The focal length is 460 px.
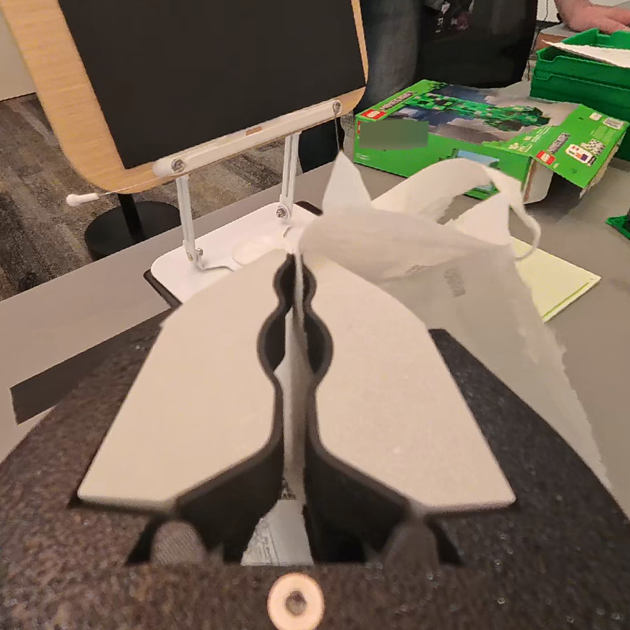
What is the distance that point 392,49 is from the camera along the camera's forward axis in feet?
3.36

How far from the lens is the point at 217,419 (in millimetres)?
76

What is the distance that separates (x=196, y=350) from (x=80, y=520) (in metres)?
0.04

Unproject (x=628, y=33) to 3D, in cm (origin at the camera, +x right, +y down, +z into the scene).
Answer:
(53.6, -48.6, 78.8)

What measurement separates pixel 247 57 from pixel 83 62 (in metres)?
0.14

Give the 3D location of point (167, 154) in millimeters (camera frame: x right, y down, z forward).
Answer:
(-130, -141, 385)

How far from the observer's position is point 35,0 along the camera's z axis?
0.30 m

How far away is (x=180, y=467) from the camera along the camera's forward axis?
69 millimetres

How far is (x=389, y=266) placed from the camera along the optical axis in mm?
138

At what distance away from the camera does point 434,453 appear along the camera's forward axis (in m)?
0.07

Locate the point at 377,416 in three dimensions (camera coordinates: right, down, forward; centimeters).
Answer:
(1.0, 1.7, 7.9)

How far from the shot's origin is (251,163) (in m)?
2.21

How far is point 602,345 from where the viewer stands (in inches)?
17.75

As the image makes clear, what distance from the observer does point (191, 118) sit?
38.8 cm
